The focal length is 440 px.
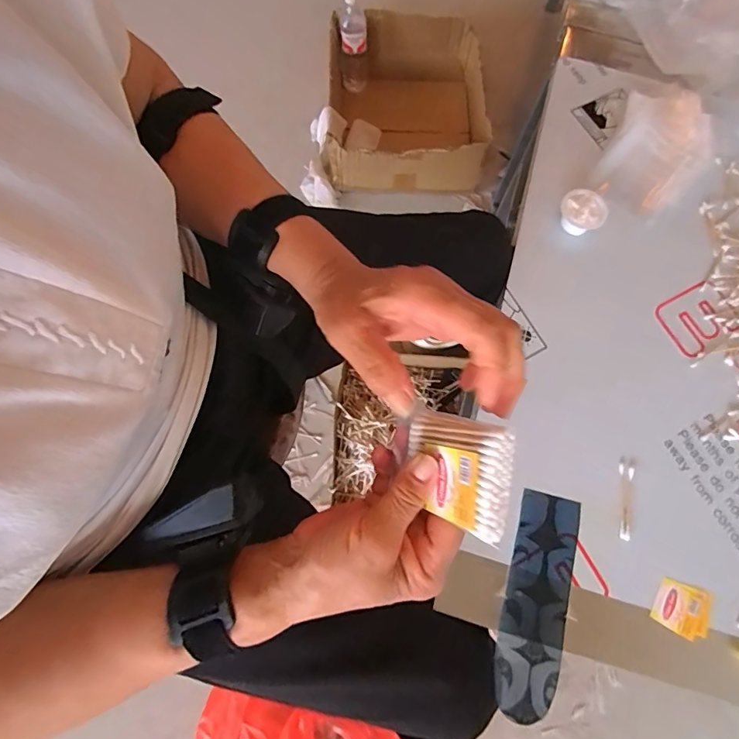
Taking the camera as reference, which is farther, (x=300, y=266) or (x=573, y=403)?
(x=573, y=403)

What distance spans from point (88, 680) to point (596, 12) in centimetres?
92.5

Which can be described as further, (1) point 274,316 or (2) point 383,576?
(1) point 274,316

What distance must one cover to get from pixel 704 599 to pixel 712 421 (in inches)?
6.97

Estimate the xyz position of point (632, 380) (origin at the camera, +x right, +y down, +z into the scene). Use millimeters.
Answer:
(293, 11, 481)

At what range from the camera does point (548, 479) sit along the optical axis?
456 millimetres

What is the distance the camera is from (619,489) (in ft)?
1.47

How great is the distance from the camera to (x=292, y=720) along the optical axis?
1.963 feet

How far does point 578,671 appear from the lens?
32.10 inches

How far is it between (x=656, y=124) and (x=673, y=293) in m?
0.22

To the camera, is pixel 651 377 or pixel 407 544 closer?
pixel 407 544

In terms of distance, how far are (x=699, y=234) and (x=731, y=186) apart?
3.65 inches

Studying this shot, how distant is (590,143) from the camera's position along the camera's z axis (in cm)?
56.2

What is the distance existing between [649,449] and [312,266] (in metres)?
0.41

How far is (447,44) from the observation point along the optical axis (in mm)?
1055

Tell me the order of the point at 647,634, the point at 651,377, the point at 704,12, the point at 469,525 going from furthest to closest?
the point at 704,12 > the point at 651,377 > the point at 647,634 > the point at 469,525

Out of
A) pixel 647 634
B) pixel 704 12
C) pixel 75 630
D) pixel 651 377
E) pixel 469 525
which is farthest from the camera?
pixel 704 12

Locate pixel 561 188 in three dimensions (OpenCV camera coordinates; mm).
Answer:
(248, -234, 546)

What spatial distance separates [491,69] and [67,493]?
1372 millimetres

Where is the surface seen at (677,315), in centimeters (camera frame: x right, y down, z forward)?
(35.9, -6.4, 49.6)

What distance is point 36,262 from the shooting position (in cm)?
17.9

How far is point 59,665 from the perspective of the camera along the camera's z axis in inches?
9.48

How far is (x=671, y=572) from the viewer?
43.4 centimetres
